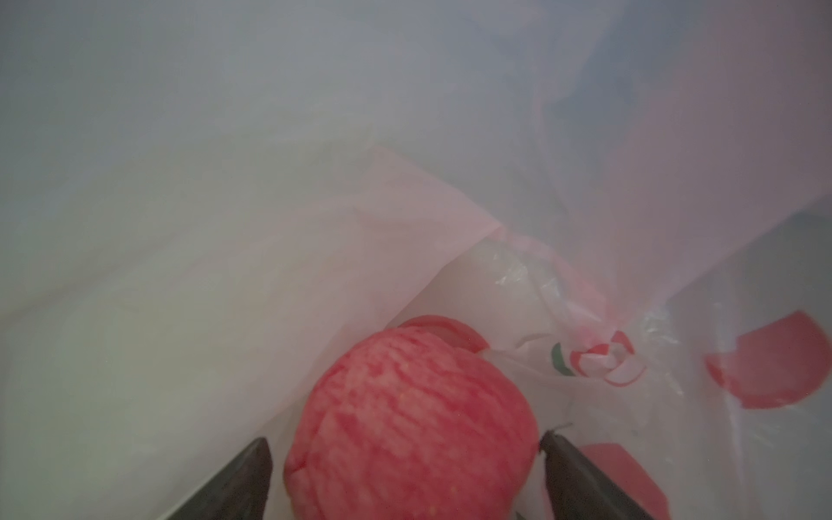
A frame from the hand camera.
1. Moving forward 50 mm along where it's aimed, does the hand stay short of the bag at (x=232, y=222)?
yes
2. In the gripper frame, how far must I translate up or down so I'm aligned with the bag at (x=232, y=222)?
37 mm up
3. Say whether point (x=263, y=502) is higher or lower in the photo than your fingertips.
lower
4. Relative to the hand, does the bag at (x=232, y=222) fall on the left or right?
left
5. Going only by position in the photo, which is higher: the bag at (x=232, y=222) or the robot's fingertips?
the bag at (x=232, y=222)
